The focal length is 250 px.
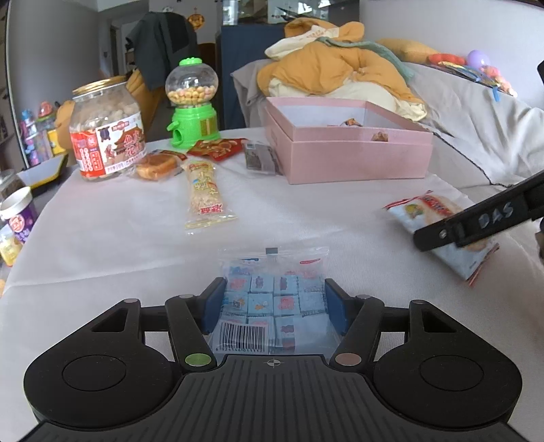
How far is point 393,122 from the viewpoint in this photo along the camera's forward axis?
0.359 m

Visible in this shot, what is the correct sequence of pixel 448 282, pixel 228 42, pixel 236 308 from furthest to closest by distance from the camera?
pixel 228 42, pixel 448 282, pixel 236 308

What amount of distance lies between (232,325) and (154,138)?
2474 millimetres

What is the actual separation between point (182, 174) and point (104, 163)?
0.402 ft

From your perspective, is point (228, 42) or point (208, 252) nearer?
point (208, 252)

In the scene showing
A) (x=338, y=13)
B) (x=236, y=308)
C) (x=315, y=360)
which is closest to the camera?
(x=315, y=360)

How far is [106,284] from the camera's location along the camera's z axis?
0.162 meters

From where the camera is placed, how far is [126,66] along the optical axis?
148.70 inches

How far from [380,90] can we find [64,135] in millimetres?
1670

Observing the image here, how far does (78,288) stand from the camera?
15.4 cm

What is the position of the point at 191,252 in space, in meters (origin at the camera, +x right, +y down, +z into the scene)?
(-0.064, 0.021, 0.193)

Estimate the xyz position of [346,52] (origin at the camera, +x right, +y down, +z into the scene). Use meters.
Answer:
(0.341, -0.806, 0.958)

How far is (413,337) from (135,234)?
0.225 m

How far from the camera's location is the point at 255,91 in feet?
3.871

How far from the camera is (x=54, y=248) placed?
0.187 meters

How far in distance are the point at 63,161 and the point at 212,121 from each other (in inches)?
26.57

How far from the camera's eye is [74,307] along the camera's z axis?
14.0cm

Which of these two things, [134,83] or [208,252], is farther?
[134,83]

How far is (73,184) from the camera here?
29.8cm

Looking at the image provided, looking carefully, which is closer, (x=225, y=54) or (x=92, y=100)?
(x=92, y=100)

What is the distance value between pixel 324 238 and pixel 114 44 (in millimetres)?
5884

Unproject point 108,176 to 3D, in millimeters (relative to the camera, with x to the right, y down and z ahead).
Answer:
(-238, -70, 309)

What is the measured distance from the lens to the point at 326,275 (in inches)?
6.91
